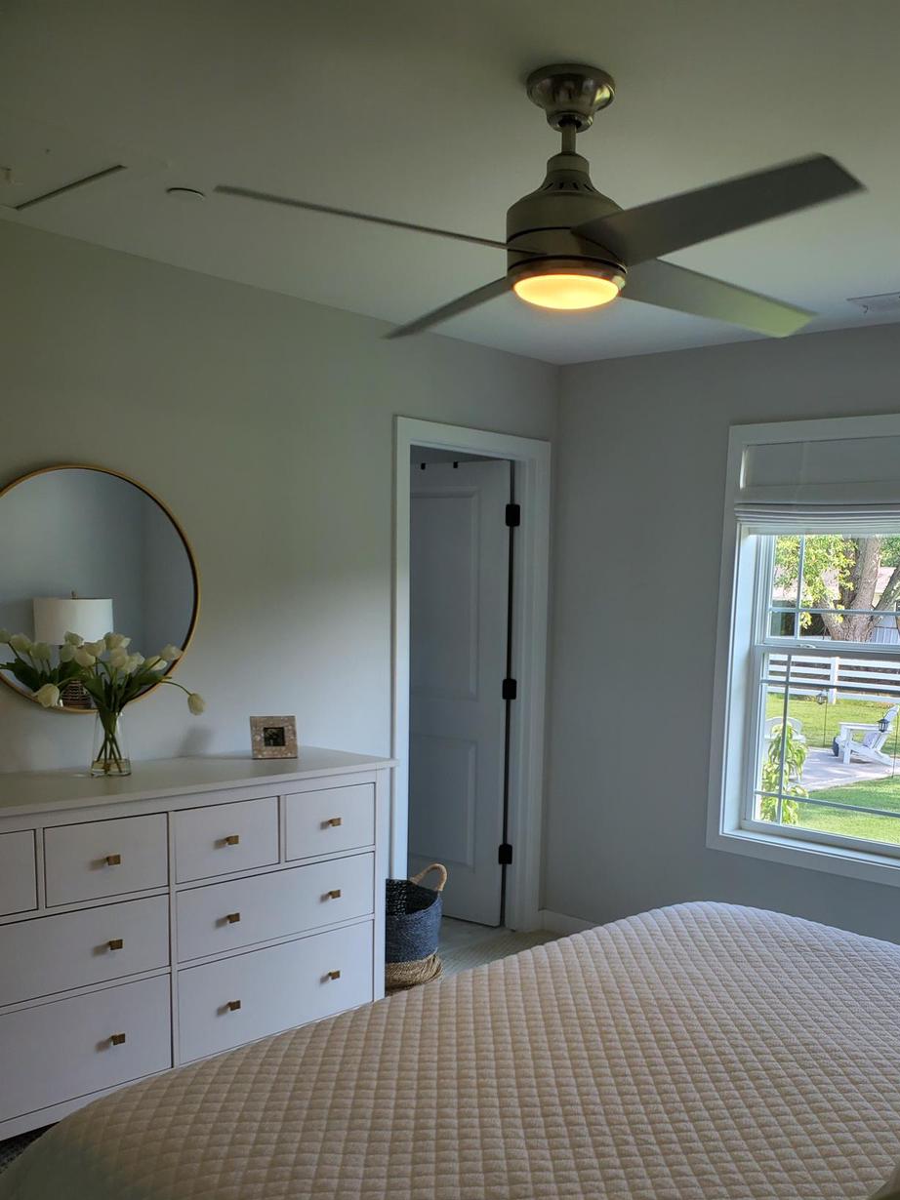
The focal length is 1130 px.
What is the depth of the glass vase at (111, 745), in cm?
321.3
